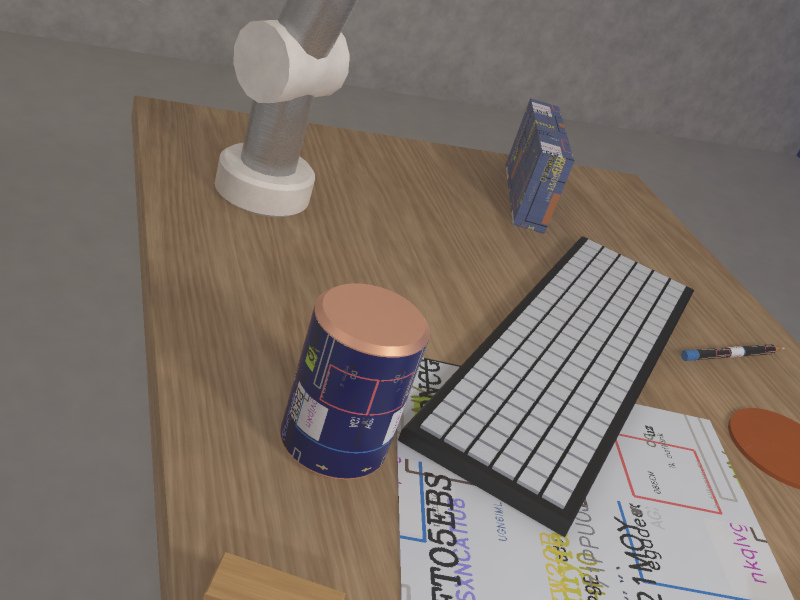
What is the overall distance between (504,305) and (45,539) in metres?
0.842

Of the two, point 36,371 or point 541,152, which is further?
point 36,371

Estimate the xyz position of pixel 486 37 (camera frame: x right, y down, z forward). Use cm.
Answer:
(31.1, -94.4, 330.0)

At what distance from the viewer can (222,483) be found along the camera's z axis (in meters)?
0.566

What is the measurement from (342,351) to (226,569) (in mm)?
139

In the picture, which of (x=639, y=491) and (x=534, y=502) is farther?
(x=639, y=491)

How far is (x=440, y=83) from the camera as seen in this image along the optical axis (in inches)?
131.97

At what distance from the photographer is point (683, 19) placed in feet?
11.509

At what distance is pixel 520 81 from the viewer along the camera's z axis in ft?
11.318

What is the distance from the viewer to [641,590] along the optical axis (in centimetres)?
58.8

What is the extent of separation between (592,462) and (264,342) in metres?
0.259

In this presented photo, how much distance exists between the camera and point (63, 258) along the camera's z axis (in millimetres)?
1904

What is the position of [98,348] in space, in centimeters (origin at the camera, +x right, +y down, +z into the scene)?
(-55.8, 9.0, 169.9)

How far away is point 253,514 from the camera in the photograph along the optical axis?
1.812 feet

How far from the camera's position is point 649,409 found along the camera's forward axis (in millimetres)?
767

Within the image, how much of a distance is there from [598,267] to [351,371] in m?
0.450

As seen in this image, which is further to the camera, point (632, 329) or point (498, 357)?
point (632, 329)
